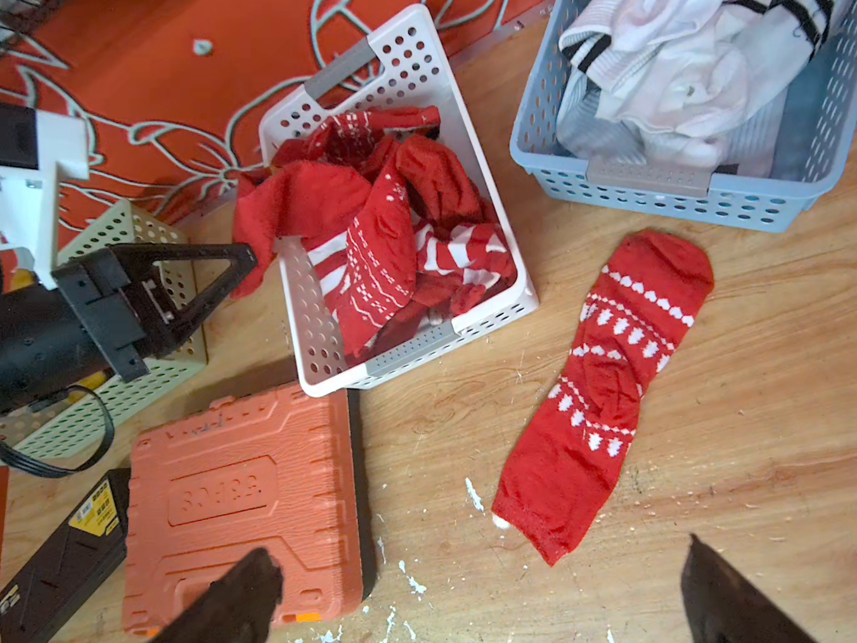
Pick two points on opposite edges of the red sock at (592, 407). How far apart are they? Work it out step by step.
Physical span ~ 25.7 cm
Endpoints: (529, 538), (676, 237)
Span in the image = sqrt((676 - 529)**2 + (538 - 237)**2) = 335 px
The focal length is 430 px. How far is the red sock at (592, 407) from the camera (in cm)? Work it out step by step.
Depth = focal length * physical span / span in the image = 430 * 25.7 / 335 = 33.0 cm
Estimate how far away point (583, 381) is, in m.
0.35
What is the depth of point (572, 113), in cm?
38.0
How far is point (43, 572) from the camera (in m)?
0.52
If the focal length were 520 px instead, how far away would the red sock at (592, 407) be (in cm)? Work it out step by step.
Depth = focal length * physical span / span in the image = 520 * 25.7 / 335 = 39.9 cm
